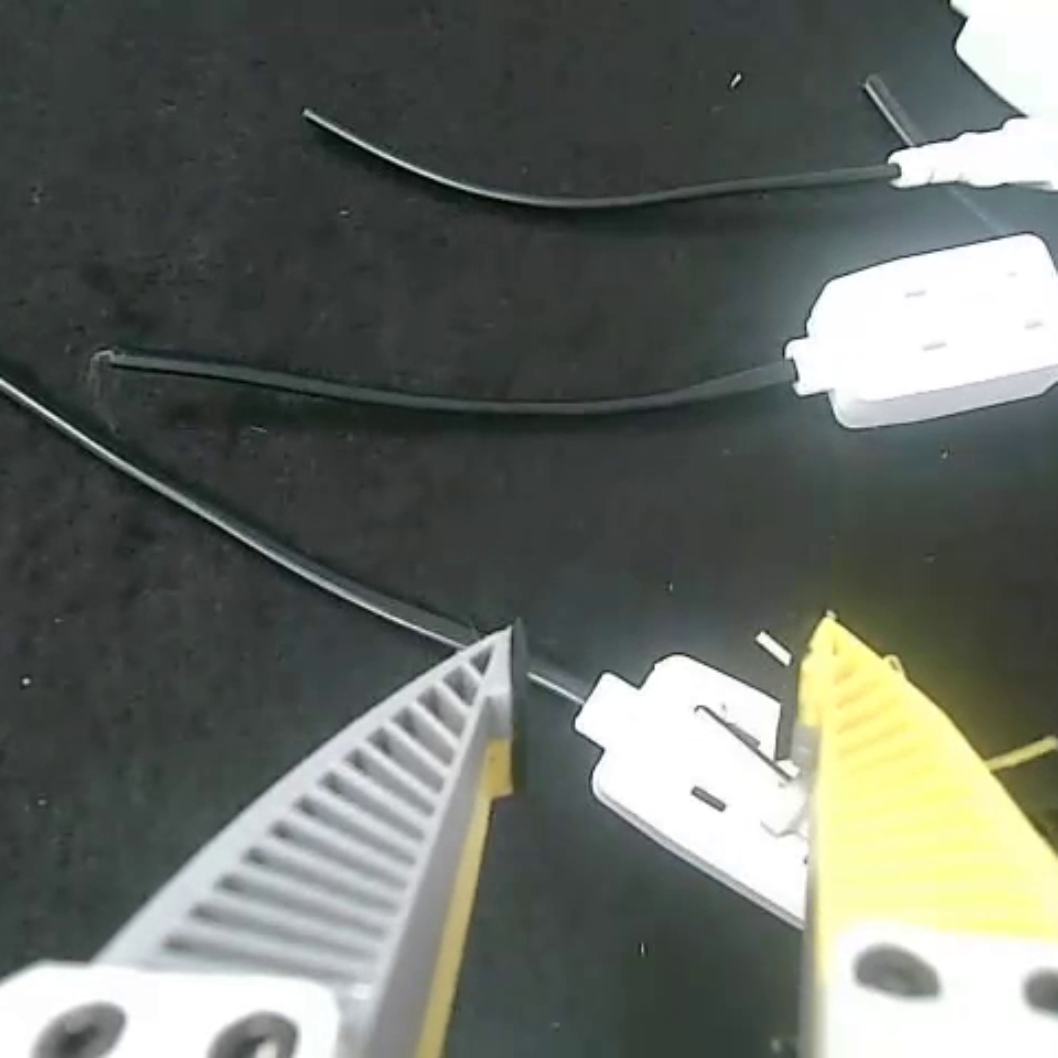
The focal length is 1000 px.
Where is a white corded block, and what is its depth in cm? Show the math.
Pixel: (966, 329)
Endpoints: (916, 255), (950, 413)
Apparent size = sqrt((950 - 916)^2 + (413 - 255)^2) = 162 px
Actual size: about 3.2 cm
Distance from the camera = focal length * actual size / apparent size = 1000 * 3.2 / 162 = 19.8 cm
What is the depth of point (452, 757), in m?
0.10
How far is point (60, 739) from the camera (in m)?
0.17
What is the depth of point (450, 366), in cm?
20.1
